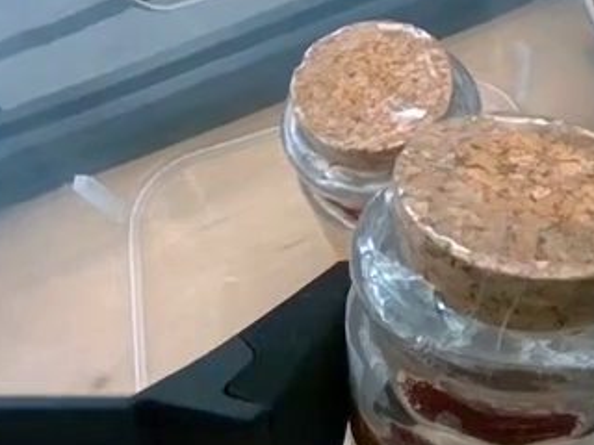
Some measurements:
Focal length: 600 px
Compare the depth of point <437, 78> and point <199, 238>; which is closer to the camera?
point <437, 78>
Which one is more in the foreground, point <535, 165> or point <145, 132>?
point <535, 165>
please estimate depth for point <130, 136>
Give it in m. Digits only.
0.202
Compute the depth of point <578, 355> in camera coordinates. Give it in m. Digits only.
0.060
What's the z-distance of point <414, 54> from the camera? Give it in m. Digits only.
0.103
